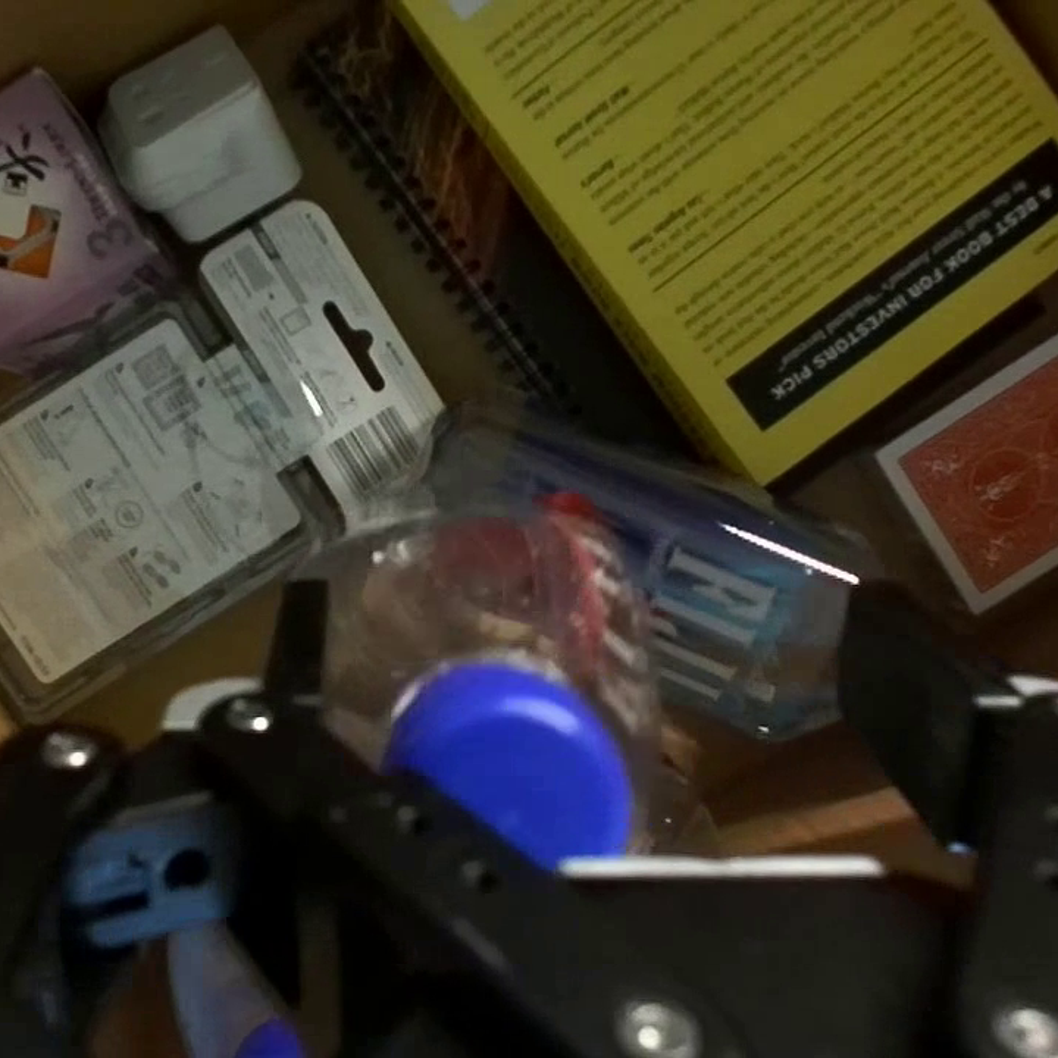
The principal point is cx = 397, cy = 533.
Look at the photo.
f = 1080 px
Determine the 3D coordinates of the white adapter in the camera frame, defined as x right, y down, z forward, and express them in millimeters. (-57, -116, 313)
How many millimeters is the yellow book from the camera along each axis? The axes are x right, y down, z forward; give signed x, y, z. (111, -104, 329)
